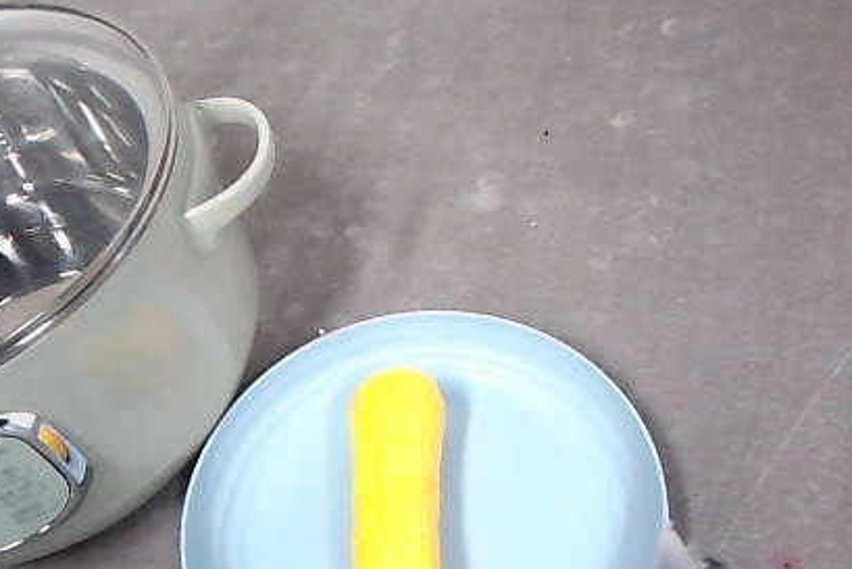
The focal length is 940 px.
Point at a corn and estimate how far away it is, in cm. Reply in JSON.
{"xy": [403, 515], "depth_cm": 37.0}
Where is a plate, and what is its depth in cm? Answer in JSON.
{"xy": [571, 520], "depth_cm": 39.2}
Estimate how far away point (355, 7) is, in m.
0.64
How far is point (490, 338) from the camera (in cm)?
43.5
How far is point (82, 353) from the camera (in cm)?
35.2
